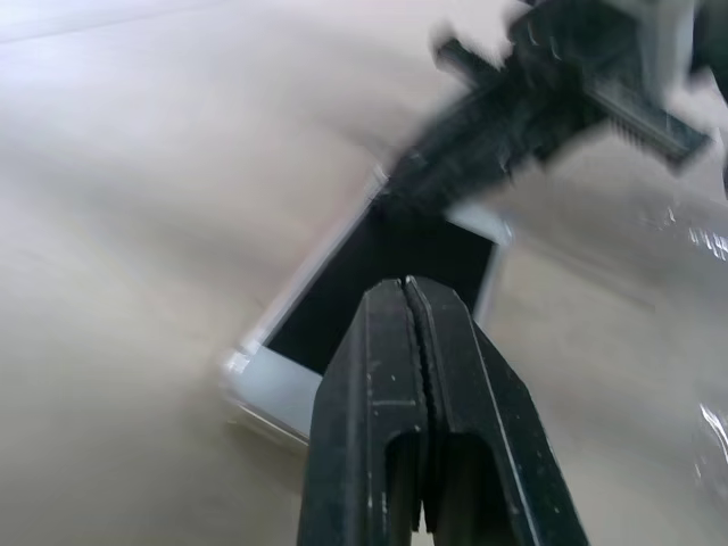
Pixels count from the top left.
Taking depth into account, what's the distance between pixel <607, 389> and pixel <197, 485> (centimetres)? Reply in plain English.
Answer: Approximately 11.9 cm.
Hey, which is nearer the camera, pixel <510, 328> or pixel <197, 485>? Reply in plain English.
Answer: The closer one is pixel <197, 485>.
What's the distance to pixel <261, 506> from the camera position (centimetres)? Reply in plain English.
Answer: Its depth is about 9.1 cm.
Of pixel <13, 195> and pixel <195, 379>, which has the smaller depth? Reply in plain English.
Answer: That's pixel <195, 379>.
